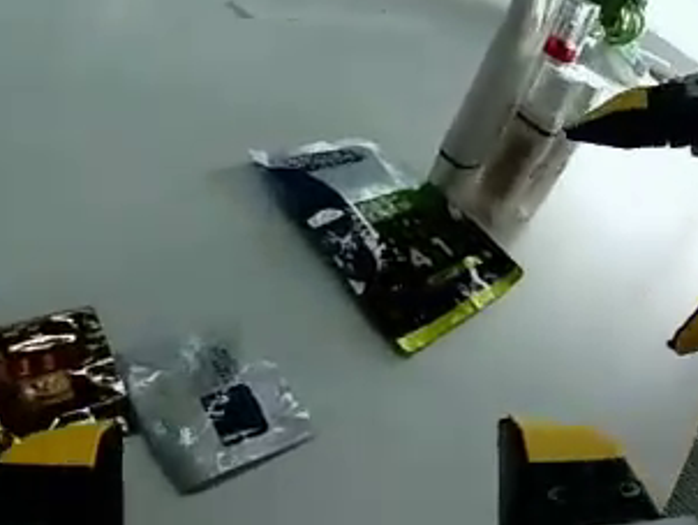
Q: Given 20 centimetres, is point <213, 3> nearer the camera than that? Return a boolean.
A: False
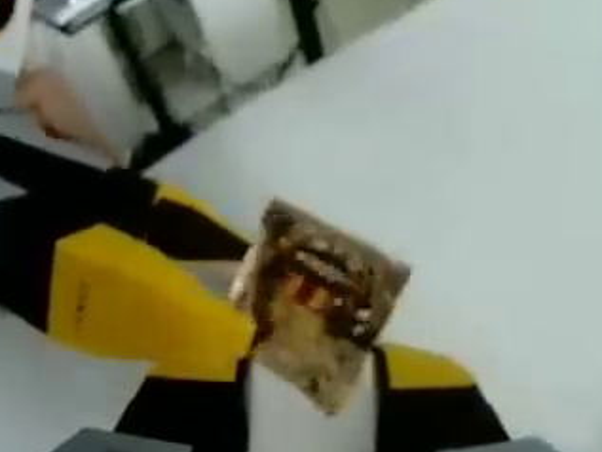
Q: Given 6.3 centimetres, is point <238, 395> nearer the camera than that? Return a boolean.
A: False
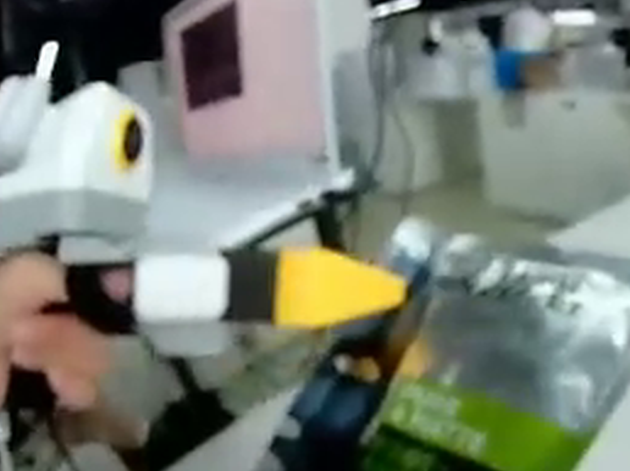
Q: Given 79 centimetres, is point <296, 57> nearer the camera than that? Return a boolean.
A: True
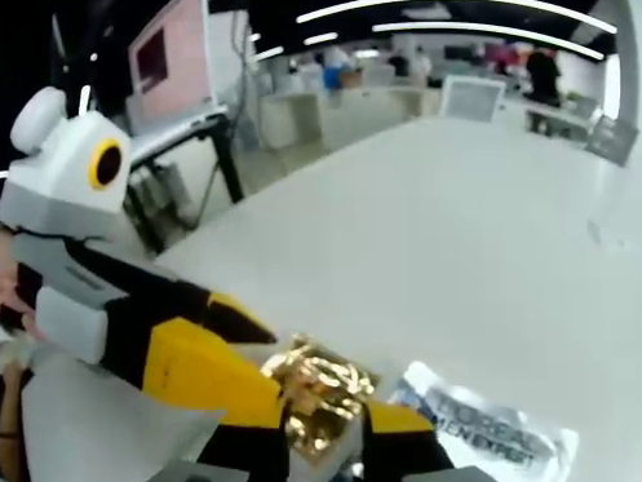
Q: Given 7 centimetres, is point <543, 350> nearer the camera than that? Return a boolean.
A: False
